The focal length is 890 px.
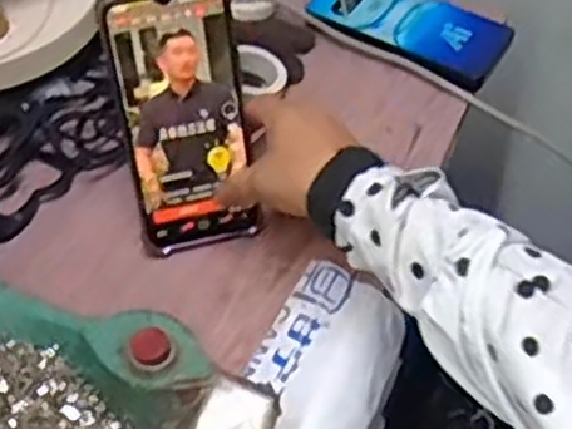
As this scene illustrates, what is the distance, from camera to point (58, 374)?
1.506 feet

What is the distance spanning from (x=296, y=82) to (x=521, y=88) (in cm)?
47.5

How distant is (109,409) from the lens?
17.81 inches

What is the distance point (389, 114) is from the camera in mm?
669

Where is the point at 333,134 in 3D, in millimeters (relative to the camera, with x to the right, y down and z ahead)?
(28, -47, 526)

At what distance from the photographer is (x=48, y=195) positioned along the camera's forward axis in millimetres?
622

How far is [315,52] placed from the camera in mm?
714

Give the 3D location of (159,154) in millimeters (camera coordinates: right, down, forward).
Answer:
(-78, -37, 557)

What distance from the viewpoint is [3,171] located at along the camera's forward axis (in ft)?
2.031

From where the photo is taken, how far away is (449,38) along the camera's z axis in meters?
0.712

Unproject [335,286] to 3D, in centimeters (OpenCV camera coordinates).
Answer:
(3.2, 4.6, 56.8)

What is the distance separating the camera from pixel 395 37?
2.337 ft

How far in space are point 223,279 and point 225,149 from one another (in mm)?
84

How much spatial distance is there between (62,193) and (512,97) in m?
0.637

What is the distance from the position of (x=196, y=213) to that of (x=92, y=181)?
0.304ft

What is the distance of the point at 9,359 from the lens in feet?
1.499
